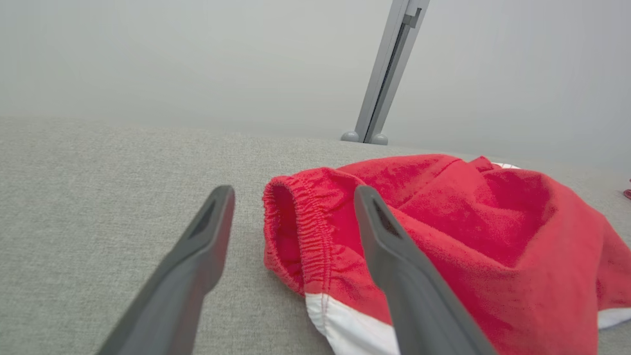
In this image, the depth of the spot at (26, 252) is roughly 7.3 inches.
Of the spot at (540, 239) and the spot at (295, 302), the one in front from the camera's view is the spot at (540, 239).
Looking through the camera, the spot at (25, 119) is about 13.1 inches away.
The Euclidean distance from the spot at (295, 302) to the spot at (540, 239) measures 5.3 inches.
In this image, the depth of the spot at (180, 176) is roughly 10.9 inches.
